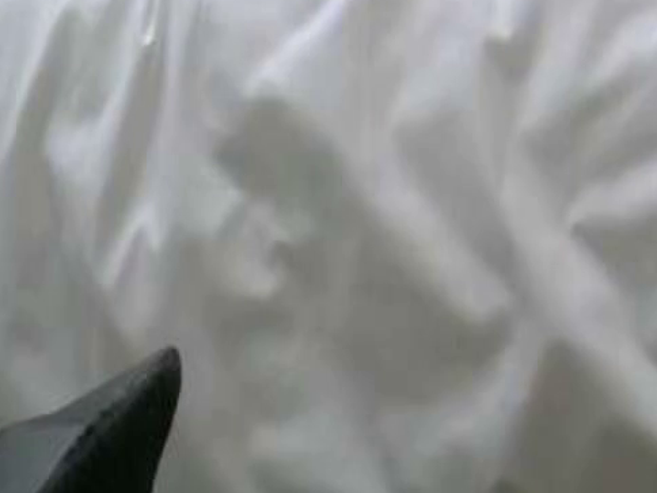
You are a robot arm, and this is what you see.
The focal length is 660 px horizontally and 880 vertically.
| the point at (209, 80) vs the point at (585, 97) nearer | the point at (585, 97) |
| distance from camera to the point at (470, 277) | 252 millimetres |
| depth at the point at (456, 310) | 253 millimetres |
